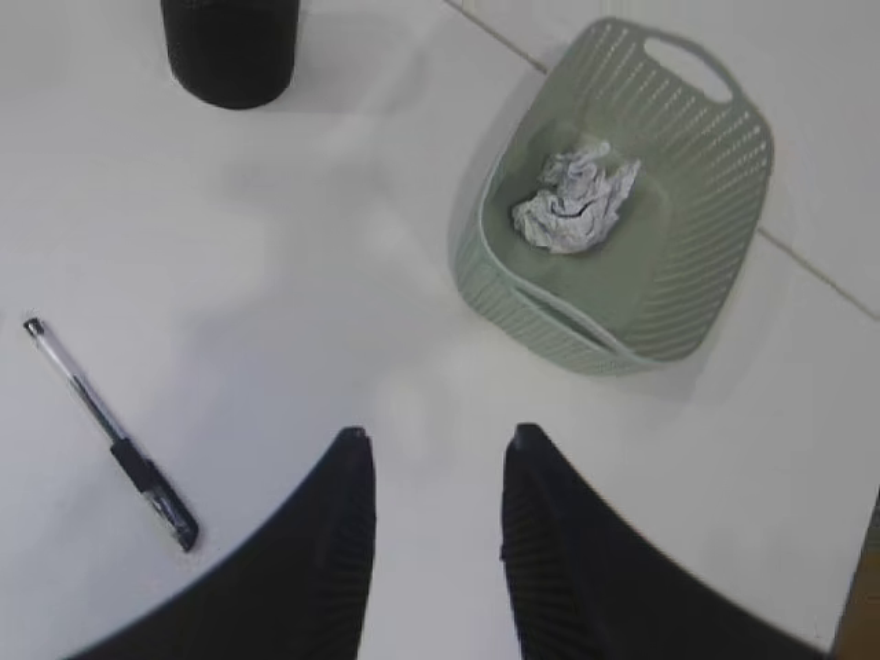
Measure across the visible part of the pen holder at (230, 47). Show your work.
Real size ≈ 7.7 cm
Opposite edges: (169, 54), (293, 54)
Size in the image = 293 - 169 = 124 px
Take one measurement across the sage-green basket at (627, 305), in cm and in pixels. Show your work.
Real size ≈ 22.7 cm
Opposite edges: (547, 358), (702, 48)
Size in the image = √((702 - 547)² + (358 - 48)²) = 347 px
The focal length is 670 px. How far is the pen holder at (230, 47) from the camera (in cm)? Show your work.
Distance from the camera = focal length × real size / size in the image = 670 × 7.7 / 124 = 41.6 cm
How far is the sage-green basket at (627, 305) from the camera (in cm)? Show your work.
Distance from the camera = focal length × real size / size in the image = 670 × 22.7 / 347 = 43.8 cm
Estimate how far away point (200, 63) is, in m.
0.406
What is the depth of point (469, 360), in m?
0.431
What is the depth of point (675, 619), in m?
0.065
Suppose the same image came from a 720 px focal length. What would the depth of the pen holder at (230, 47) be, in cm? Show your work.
Distance from the camera = focal length × real size / size in the image = 720 × 7.7 / 124 = 44.7 cm
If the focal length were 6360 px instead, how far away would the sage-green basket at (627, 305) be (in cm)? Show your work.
Distance from the camera = focal length × real size / size in the image = 6360 × 22.7 / 347 = 416.1 cm
